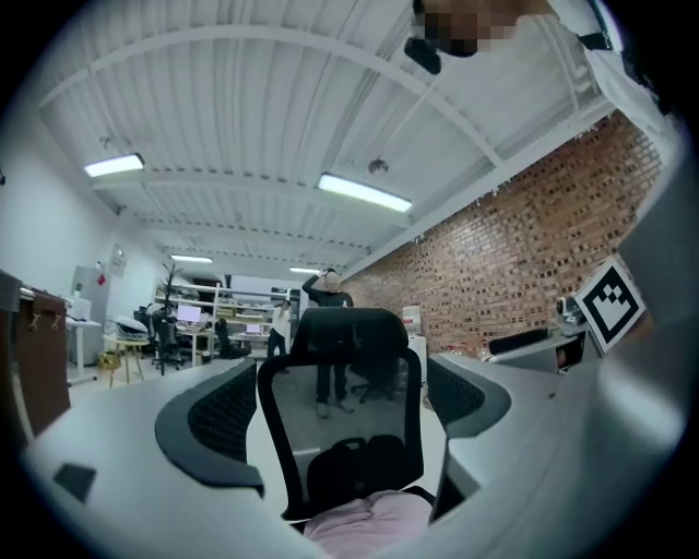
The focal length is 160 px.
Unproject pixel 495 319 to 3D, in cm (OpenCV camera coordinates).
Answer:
(162.9, 46.9, 142.3)

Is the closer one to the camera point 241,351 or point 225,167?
point 225,167

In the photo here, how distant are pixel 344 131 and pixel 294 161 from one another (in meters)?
0.726

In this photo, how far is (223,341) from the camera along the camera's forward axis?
2.940 meters

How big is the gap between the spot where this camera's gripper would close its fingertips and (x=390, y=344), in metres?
0.408

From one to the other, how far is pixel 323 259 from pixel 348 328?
462.0 centimetres

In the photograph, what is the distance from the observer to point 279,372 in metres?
0.366

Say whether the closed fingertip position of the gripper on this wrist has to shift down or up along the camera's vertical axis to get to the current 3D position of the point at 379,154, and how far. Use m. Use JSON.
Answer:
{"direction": "up", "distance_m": 1.455}

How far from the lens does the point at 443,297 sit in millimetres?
2112

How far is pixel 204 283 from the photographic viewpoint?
16.109 feet

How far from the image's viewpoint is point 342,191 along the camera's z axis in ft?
5.797

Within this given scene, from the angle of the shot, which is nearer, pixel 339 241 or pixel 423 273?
pixel 423 273

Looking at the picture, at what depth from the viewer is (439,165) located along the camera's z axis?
1.740 meters

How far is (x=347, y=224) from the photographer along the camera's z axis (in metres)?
3.218

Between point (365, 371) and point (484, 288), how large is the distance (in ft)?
6.339

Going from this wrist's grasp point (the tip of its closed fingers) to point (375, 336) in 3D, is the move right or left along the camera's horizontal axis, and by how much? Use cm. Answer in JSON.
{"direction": "right", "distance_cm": 7.4}

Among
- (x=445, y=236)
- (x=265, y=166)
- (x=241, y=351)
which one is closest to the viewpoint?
(x=265, y=166)

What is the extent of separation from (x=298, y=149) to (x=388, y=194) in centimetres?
119.5

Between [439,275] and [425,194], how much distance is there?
1.301 meters

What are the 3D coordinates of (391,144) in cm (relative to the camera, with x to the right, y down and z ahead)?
(50.1, -151.1, 154.2)

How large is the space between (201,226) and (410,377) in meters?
4.392

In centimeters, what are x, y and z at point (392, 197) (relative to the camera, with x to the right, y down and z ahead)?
(55.1, -97.9, 185.7)

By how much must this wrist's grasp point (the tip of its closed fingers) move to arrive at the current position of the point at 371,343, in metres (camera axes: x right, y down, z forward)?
(0.063, 0.141, 0.347)

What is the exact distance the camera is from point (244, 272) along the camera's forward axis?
4517 mm

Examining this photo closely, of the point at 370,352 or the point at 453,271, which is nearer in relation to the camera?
the point at 370,352

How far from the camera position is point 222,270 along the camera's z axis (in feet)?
14.188

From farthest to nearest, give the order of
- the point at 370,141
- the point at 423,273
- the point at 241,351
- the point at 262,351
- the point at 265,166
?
the point at 262,351, the point at 241,351, the point at 423,273, the point at 265,166, the point at 370,141
